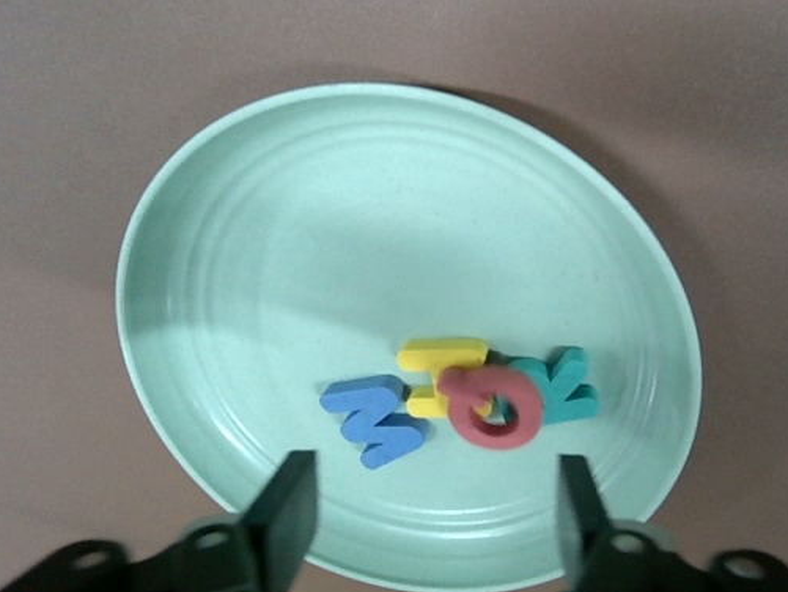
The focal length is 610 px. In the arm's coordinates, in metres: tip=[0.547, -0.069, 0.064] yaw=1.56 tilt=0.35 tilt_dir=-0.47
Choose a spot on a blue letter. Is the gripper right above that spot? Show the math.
Blue letter: at (375, 418)
Going straight down, the gripper lands at: (470, 387)
Gap right in the picture ≈ -0.038 m
Gap up in the picture ≈ -0.021 m
Picture right, in the arm's axes = (cos(yaw), sin(yaw)) = (cos(1.56), sin(1.56)) = (0.011, 1.000)
Picture up, in the arm's axes = (-sin(yaw), cos(yaw)) = (-1.000, 0.011)
Move = gap right × picture right + gap up × picture up = -0.038 × (0.011, 1.000) + (-0.021) × (-1.000, 0.011) = (0.021, -0.038) m
New position = tip + move = (0.547, -0.069) + (0.021, -0.038) = (0.568, -0.107) m
Distance to move = √(0.021² + (-0.038)²) = 0.043 m
Lined up (within 0.02 m)? 0.043 ≥ 0.02, so no
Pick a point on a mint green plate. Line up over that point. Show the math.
Mint green plate: at (345, 225)
Going straight down, the gripper lands at: (470, 387)
Gap right in the picture ≈ -0.045 m
Gap up in the picture ≈ 0.054 m
Picture right, in the arm's axes = (cos(yaw), sin(yaw)) = (cos(1.56), sin(1.56)) = (0.011, 1.000)
Picture up, in the arm's axes = (-sin(yaw), cos(yaw)) = (-1.000, 0.011)
Move = gap right × picture right + gap up × picture up = -0.045 × (0.011, 1.000) + 0.054 × (-1.000, 0.011) = (-0.054, -0.044) m
New position = tip + move = (0.547, -0.069) + (-0.054, -0.044) = (0.493, -0.113) m
Distance to move = √((-0.054)² + (-0.044)²) = 0.070 m
Lined up before moving (within 0.02 m)? 0.070 ≥ 0.02, so no
